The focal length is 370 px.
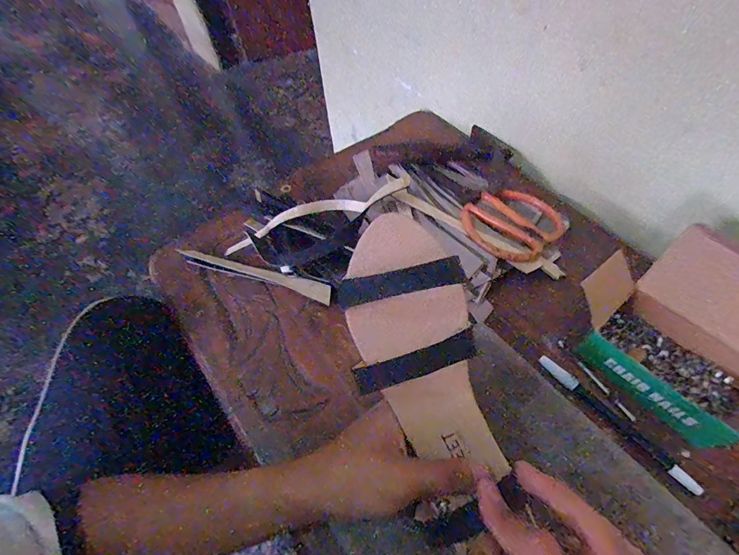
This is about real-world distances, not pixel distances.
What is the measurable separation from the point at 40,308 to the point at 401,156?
1.309 ft

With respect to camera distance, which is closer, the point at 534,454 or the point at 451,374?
the point at 451,374

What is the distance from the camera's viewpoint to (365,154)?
0.484 metres

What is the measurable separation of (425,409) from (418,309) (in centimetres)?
8.7

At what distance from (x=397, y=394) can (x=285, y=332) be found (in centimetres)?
17.1

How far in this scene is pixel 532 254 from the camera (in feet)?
1.266

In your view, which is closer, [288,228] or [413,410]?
[413,410]

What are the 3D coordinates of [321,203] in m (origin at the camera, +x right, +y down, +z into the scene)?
(-0.054, -0.084, 0.424)

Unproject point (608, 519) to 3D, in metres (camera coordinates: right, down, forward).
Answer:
(0.179, 0.181, 0.280)

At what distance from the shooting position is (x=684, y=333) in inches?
13.58

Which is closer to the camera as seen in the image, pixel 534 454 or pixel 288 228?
pixel 534 454

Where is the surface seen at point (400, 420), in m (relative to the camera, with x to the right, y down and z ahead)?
(0.021, 0.096, 0.252)

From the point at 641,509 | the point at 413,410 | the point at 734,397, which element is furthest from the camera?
the point at 734,397

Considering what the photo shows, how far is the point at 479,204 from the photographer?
0.430 meters

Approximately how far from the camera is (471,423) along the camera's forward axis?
0.824ft

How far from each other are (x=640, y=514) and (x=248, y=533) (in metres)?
0.311

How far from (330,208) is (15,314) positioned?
0.934 feet

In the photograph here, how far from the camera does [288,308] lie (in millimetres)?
390

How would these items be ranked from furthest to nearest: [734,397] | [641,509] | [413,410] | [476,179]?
[476,179] → [734,397] → [641,509] → [413,410]

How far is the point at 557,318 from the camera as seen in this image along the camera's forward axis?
0.367m

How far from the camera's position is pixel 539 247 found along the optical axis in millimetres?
390

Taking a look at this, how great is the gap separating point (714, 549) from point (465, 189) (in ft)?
1.269

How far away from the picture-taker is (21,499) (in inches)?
10.81
